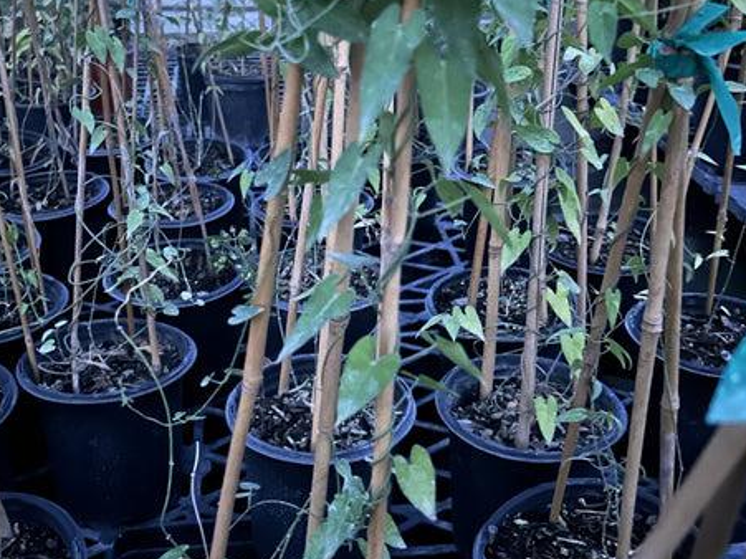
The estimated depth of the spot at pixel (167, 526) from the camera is 100 cm.
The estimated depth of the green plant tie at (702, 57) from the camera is 55 cm.
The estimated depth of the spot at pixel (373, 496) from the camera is 59 cm.
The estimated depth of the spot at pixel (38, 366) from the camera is 105 cm.
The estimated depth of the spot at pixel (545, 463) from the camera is 89 cm.
